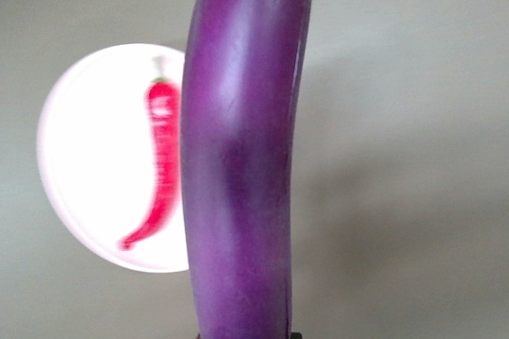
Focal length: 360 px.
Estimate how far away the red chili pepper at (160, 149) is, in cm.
32.8
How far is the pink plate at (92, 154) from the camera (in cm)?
31.6
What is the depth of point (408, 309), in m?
0.338
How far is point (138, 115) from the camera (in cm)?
31.9
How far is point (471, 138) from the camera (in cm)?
29.3
